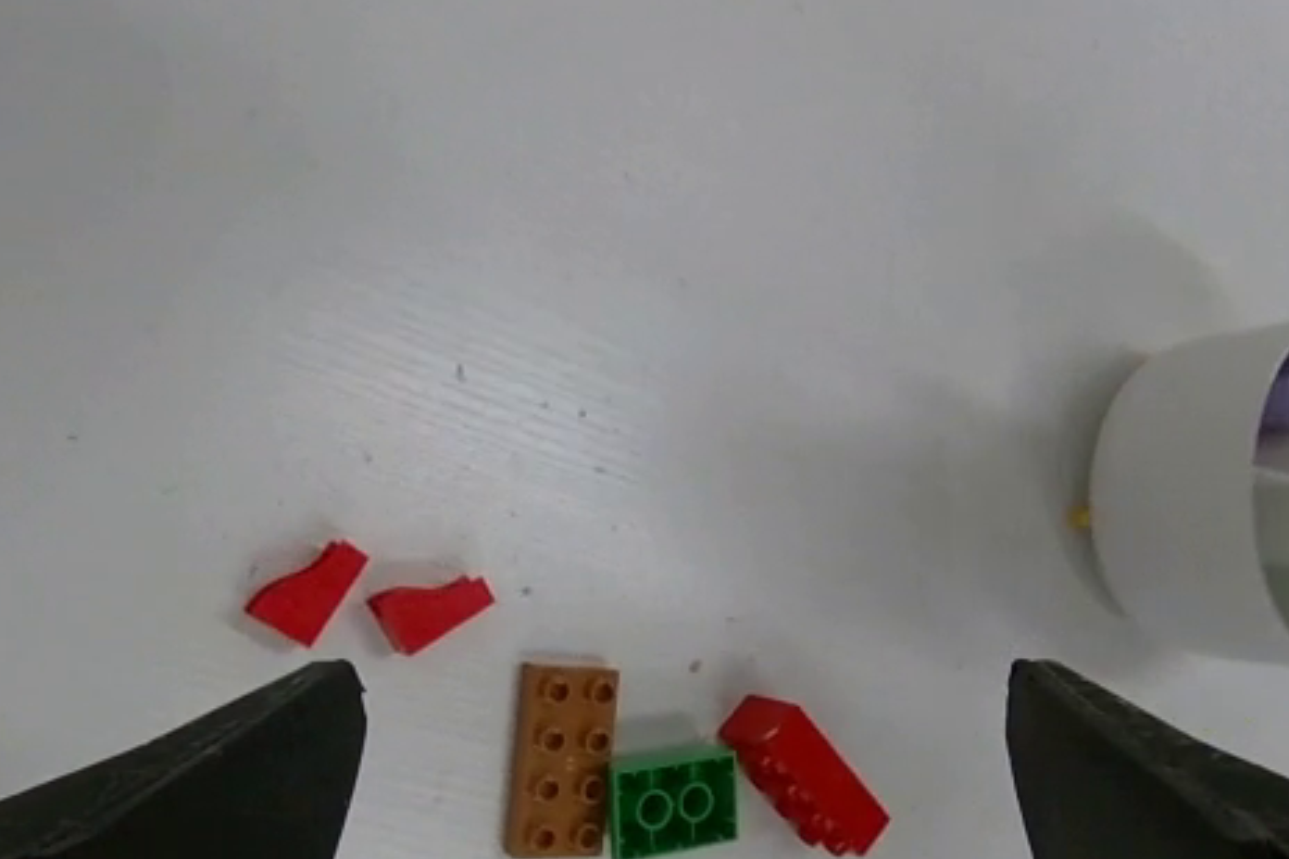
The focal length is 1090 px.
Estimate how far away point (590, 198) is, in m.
0.369
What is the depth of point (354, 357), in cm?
32.9
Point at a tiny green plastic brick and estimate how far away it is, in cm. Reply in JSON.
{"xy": [670, 793], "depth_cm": 36.8}
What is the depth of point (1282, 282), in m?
0.582
